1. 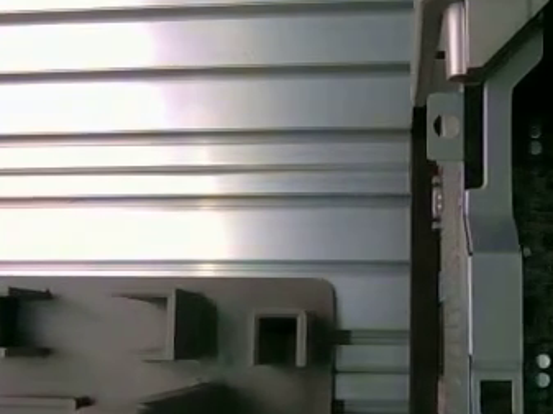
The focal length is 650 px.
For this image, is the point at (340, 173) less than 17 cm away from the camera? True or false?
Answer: False.
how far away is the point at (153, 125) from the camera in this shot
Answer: 40.5 cm.
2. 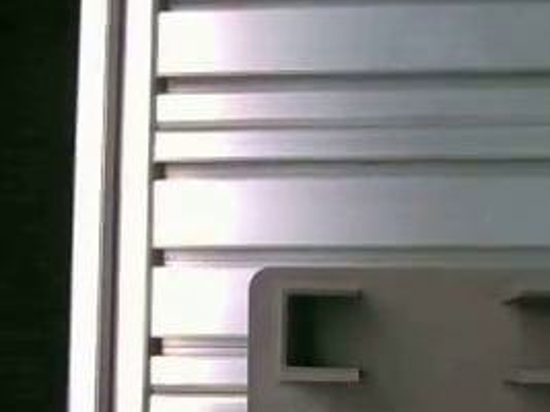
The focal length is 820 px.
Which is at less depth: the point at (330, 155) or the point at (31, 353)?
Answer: The point at (330, 155).
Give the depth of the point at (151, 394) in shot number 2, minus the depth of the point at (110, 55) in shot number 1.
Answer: -6.6 cm.
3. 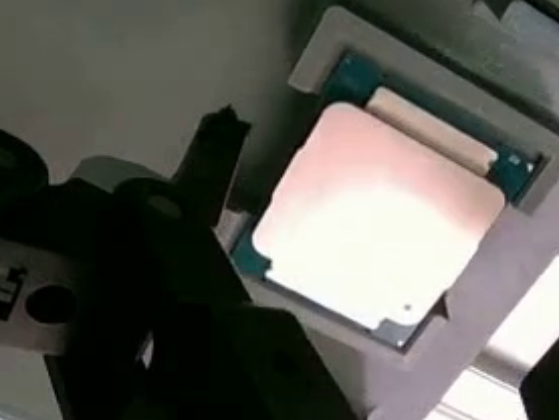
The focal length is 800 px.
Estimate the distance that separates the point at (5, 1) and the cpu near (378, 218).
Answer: 8.6 cm.
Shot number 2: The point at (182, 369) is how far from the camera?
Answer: 35.6 cm.
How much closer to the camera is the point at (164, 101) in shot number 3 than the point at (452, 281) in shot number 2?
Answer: 17.0 cm.
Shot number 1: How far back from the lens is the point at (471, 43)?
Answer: 22.0 cm.
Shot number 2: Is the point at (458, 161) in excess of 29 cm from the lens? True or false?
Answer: True.
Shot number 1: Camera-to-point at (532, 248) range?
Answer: 33.8 cm.
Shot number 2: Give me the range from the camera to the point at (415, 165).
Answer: 36.1 cm.
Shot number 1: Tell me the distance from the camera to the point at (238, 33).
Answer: 40.4 cm.
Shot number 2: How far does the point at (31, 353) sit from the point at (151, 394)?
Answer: 89.5 cm.
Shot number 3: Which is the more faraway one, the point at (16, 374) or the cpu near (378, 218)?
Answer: The point at (16, 374).
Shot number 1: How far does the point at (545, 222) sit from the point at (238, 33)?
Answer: 21.0 cm.
